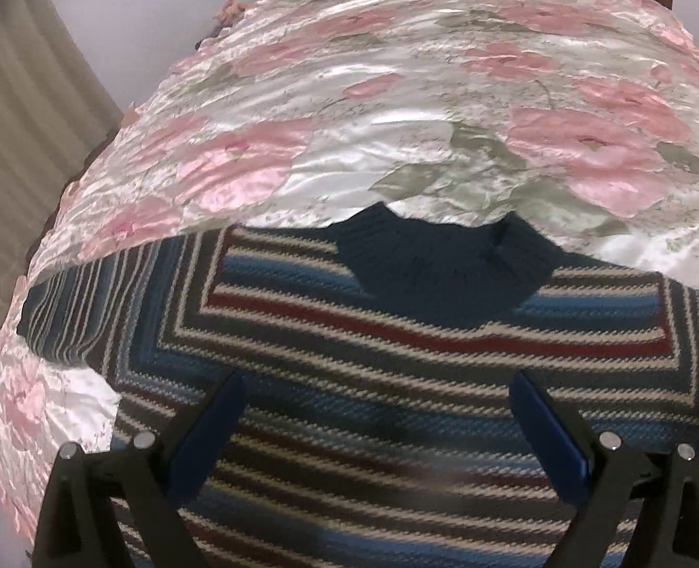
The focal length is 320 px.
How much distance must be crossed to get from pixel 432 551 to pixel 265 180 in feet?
1.237

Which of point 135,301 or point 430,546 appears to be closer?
point 430,546

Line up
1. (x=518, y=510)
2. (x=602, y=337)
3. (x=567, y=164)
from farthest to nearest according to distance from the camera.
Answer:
(x=567, y=164) → (x=602, y=337) → (x=518, y=510)

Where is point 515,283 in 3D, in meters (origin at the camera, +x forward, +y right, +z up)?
(0.226, 0.129, 0.001)

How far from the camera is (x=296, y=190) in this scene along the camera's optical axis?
328 millimetres

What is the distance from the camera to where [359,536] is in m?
0.159

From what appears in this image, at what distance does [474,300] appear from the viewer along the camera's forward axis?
0.229m

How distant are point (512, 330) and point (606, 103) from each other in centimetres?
41.7

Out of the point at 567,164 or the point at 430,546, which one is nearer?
the point at 430,546

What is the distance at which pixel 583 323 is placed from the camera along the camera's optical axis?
0.637ft

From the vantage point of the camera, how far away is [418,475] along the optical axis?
17.5 cm

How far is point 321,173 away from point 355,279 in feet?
0.461

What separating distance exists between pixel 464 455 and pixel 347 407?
0.280ft

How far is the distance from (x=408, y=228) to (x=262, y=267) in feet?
0.440

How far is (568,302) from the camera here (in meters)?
0.206

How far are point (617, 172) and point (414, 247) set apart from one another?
0.864ft

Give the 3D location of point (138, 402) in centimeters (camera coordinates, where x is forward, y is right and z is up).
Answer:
(22.6, -19.1, -10.3)

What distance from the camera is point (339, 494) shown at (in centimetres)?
17.7

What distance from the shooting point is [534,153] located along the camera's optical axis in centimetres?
29.0

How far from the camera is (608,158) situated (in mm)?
263

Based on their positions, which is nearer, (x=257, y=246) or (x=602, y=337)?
(x=602, y=337)

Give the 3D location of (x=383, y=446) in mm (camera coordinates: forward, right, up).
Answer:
(189, 20, -106)

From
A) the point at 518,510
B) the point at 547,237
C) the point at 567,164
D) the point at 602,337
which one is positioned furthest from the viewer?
the point at 567,164
